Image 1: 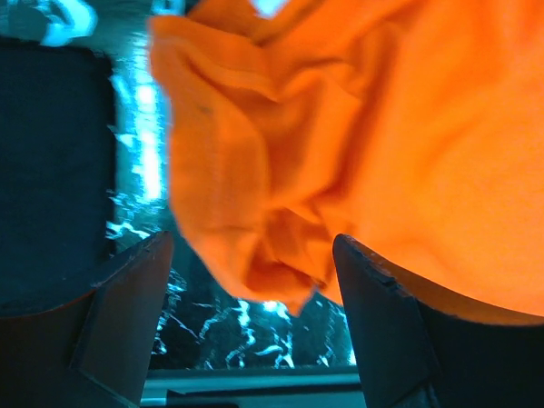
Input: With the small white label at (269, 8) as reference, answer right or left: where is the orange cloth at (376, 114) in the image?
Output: right
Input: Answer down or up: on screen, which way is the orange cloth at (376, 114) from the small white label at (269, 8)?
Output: down
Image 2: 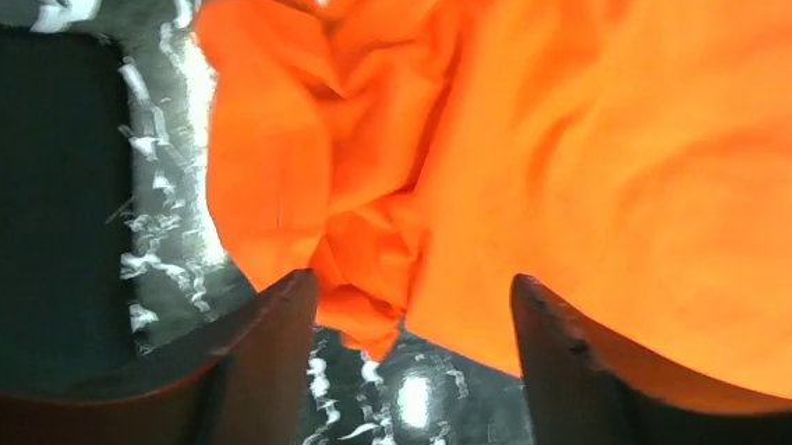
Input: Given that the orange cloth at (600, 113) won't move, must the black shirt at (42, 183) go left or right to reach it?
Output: right
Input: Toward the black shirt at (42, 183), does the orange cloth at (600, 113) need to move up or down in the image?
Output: down
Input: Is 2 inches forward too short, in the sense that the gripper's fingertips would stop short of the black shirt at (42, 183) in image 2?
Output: yes
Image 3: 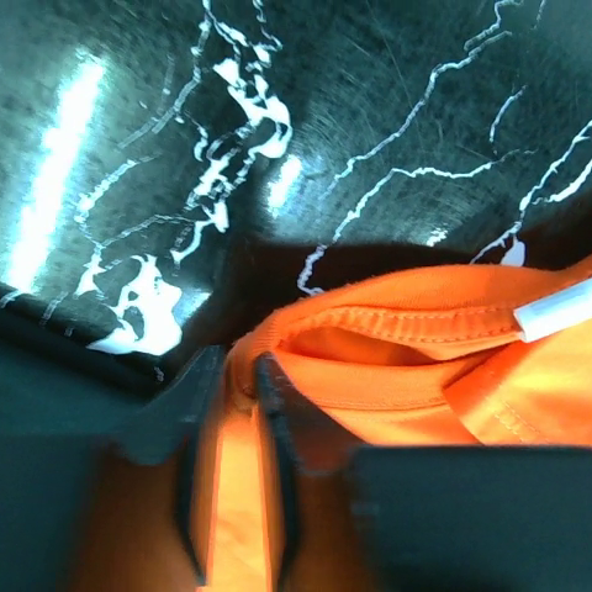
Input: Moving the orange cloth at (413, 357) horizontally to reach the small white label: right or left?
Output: right
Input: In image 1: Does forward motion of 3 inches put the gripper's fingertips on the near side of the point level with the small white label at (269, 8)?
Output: yes
